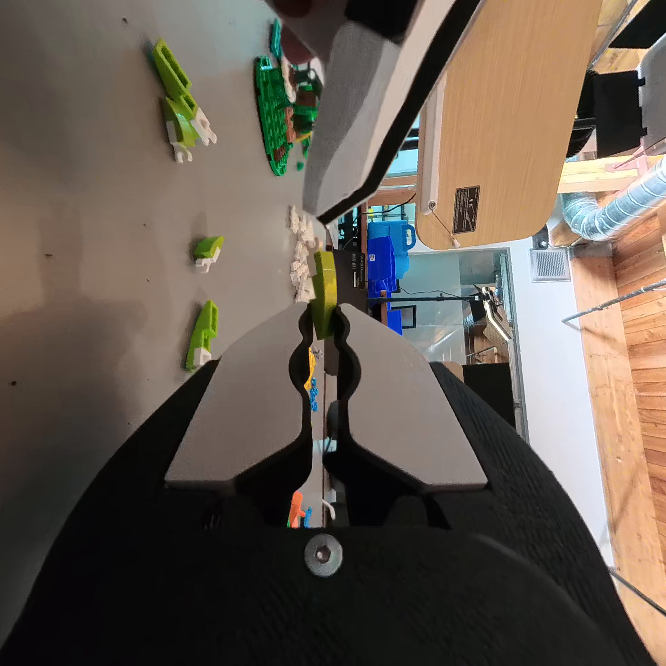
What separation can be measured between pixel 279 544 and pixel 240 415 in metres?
0.03

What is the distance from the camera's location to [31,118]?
0.244 feet

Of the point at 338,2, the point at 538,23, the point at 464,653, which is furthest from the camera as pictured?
the point at 538,23

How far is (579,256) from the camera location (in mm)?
3830

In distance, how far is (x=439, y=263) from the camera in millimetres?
4150

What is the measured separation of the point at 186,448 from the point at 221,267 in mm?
119

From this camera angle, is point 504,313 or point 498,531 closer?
point 498,531

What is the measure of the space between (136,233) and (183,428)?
0.237 ft

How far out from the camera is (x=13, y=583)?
0.232 ft

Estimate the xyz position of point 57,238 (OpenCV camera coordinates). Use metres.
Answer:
(-0.070, -0.024, 0.081)

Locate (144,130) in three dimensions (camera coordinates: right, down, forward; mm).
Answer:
(-67, -71, 113)

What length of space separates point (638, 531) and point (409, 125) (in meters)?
4.73

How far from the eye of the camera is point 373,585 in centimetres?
4.7

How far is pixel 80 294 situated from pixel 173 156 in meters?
0.07

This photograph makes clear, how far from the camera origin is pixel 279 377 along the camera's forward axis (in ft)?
0.29

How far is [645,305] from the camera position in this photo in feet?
10.84

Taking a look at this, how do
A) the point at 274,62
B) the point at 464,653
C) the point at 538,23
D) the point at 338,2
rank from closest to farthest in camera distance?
the point at 464,653
the point at 338,2
the point at 274,62
the point at 538,23

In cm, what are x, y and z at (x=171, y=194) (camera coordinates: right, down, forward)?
(-6.5, -5.5, 12.8)

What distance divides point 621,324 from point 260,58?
15.182 feet

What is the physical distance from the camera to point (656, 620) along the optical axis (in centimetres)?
311.0

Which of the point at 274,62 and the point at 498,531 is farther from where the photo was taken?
the point at 274,62

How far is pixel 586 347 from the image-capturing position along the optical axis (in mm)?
3630

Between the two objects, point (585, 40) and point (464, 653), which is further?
point (585, 40)
